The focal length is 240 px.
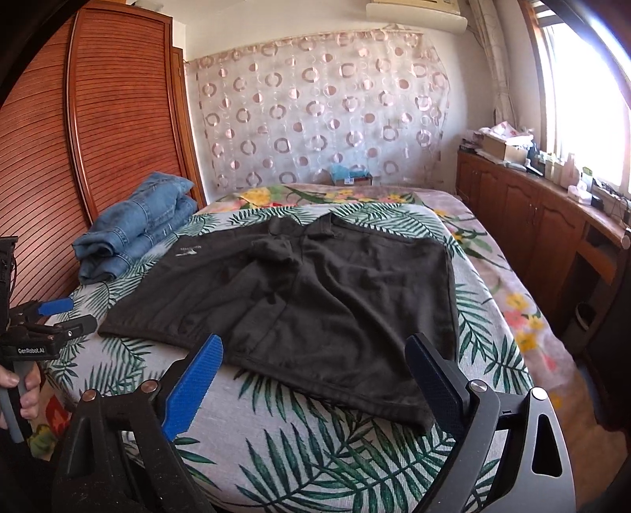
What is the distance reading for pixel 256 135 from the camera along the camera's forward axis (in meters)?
1.877

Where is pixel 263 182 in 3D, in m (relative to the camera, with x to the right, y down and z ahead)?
(-0.459, -0.810, 2.120)

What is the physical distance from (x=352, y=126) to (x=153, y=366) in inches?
81.59

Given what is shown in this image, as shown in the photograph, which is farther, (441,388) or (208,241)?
(208,241)

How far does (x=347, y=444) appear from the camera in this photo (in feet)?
0.430

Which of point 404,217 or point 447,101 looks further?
point 447,101

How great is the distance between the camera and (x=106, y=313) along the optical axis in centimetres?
25.2

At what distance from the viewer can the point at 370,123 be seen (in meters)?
1.707

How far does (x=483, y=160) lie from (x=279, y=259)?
1.789 m

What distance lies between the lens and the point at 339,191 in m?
1.388

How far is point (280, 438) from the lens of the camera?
13.8 centimetres

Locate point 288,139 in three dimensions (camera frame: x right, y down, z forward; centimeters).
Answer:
(-21.2, -111.5, 187.7)

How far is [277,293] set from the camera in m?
0.256

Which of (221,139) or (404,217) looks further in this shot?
(221,139)

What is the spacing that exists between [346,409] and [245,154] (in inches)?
88.92

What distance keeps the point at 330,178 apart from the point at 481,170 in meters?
1.258

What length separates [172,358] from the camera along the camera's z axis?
0.646 feet
